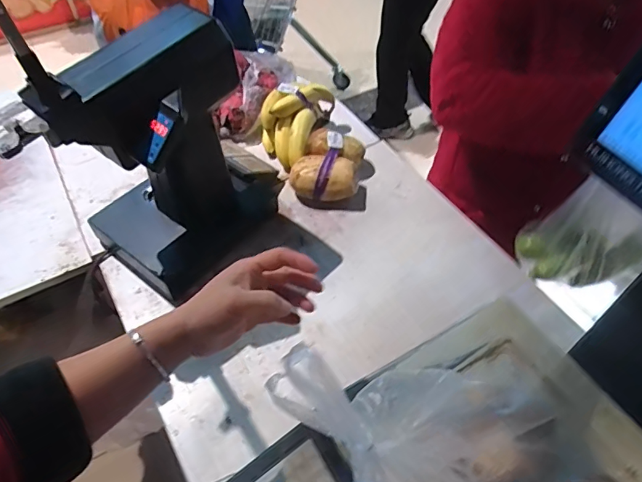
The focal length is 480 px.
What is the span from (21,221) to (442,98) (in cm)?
79.4

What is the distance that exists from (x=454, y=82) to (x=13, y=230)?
2.701 ft

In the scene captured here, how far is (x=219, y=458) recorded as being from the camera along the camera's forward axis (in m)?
0.64

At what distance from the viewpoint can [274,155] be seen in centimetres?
98.1

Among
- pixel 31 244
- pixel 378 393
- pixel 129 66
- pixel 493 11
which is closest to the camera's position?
pixel 378 393

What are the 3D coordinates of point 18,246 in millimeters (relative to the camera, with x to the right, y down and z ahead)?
(-542, 10, 853)

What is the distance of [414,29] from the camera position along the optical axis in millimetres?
1727

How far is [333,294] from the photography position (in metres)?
0.79

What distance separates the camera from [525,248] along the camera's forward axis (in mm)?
877

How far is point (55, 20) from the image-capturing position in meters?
2.39

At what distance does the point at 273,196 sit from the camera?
2.954 feet

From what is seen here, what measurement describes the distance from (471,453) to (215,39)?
57.0 centimetres

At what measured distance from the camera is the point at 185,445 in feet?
2.11

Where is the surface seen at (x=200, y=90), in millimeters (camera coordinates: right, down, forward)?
(-158, -197, 626)

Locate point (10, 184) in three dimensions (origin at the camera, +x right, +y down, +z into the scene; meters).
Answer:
(-0.612, -0.111, 0.941)

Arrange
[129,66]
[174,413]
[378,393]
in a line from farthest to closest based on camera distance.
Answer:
[174,413] → [129,66] → [378,393]

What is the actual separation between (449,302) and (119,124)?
55.7 centimetres

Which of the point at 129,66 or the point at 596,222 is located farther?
the point at 596,222

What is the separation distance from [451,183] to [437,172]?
0.329ft

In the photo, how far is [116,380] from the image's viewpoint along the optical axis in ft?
1.34

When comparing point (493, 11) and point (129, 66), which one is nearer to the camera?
point (129, 66)

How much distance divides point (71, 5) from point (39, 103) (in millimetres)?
2118

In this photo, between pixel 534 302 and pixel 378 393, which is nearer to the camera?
pixel 378 393
